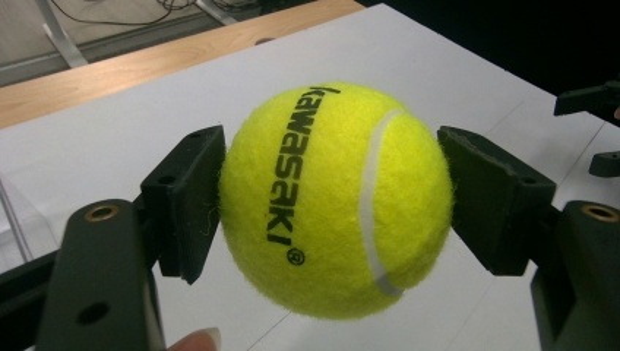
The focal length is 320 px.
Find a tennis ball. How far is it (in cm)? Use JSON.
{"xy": [337, 198], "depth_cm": 7.6}
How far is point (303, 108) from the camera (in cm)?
8.5
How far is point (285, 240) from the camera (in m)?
0.080
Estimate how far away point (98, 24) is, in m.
1.639
